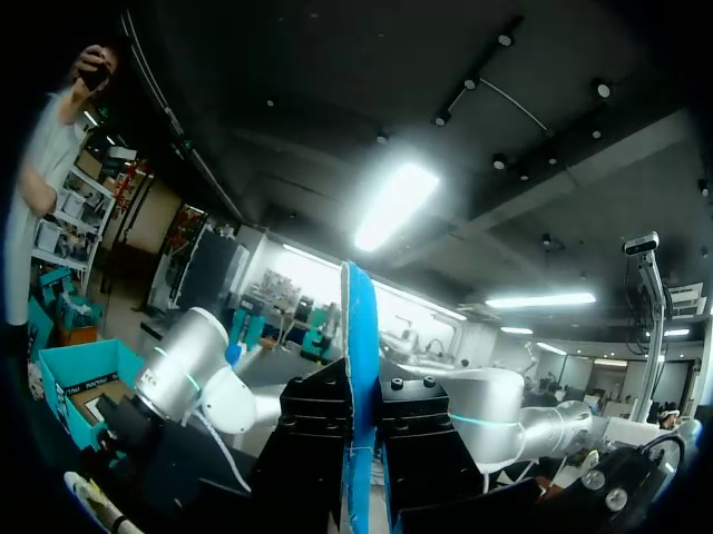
depth of the surface at (482,326) (meters) = 6.81
depth of the surface at (507,336) (meters) = 6.55
depth of the surface at (505,240) (meters) = 3.01
depth of the surface at (420,121) (meters) = 1.98
depth of the surface at (487,287) (meters) = 5.15
depth of the surface at (491,216) (meters) = 2.53
